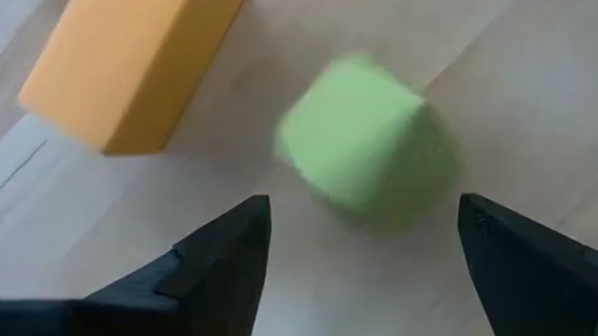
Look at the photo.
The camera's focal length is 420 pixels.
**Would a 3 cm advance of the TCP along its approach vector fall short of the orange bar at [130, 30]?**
no

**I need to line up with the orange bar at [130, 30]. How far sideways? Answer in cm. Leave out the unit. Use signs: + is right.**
-6.2

